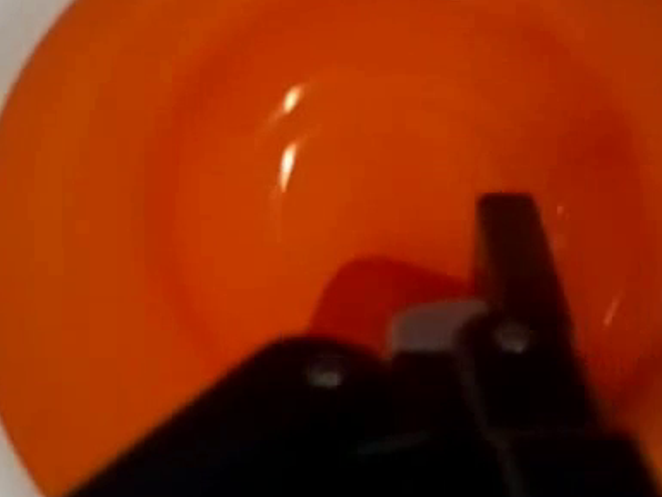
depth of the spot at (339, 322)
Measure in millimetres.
I'd estimate 209 mm.
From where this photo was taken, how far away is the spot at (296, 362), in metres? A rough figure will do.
Around 0.12 m.
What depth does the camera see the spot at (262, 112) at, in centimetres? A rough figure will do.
Estimated at 21 cm.
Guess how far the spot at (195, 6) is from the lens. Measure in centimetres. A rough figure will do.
20 cm from the camera.
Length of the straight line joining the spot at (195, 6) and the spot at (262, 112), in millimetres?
21 mm or so.
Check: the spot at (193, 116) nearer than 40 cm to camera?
yes
